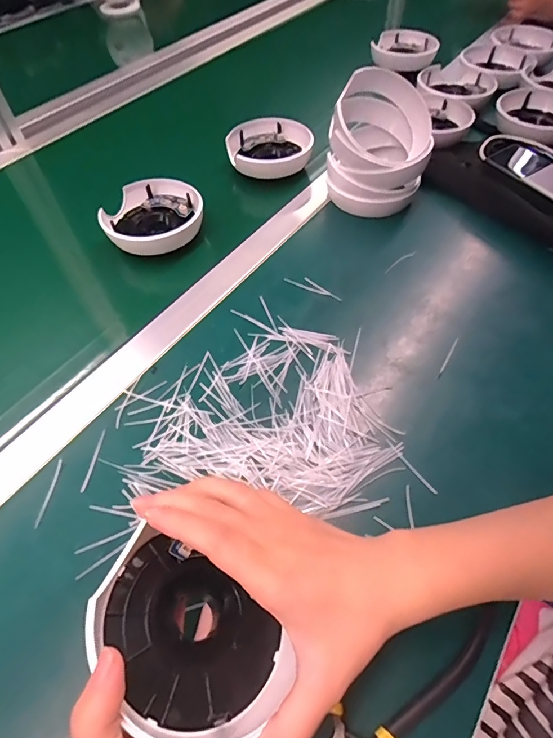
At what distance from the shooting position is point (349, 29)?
4.331 ft

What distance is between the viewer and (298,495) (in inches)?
12.87

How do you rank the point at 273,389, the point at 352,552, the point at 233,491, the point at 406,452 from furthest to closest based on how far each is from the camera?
the point at 273,389 → the point at 406,452 → the point at 233,491 → the point at 352,552

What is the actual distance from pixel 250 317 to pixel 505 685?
0.398 m

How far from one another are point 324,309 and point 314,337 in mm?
42

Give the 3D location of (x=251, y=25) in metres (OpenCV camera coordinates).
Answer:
(-0.078, -1.067, 1.315)

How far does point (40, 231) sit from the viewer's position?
80.7 centimetres

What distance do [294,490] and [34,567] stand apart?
19.5cm

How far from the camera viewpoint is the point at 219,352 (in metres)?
0.412

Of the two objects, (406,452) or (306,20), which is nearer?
(406,452)

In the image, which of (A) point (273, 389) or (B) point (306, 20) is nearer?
(A) point (273, 389)

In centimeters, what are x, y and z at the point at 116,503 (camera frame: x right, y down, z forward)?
(-12.4, 10.4, 32.7)

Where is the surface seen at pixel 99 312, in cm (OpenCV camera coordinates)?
(-39.9, -12.8, 95.7)

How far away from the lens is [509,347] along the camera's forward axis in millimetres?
410

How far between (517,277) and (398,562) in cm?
38.4

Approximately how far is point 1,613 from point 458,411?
0.378 m

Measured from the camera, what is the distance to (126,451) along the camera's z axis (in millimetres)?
353

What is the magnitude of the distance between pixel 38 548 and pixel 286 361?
247 mm

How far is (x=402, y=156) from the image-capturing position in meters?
0.551

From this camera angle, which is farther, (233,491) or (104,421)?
(104,421)

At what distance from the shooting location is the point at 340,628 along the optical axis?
20.3cm

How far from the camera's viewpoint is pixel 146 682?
211mm

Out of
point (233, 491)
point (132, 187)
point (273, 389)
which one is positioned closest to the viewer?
point (233, 491)
